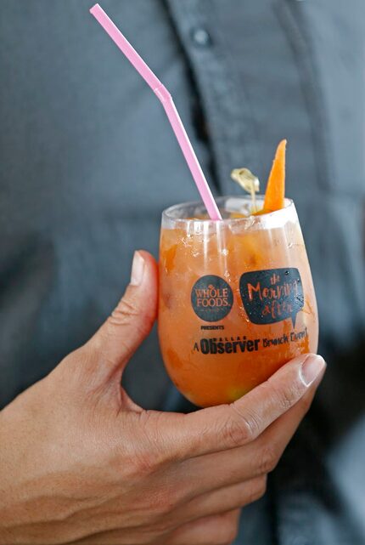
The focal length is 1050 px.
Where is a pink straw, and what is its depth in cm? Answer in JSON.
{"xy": [166, 105], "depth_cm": 48.5}
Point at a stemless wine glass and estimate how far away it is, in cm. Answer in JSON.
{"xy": [233, 297], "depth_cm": 48.9}
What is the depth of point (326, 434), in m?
0.637
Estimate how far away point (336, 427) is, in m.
0.638
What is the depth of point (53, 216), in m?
0.571
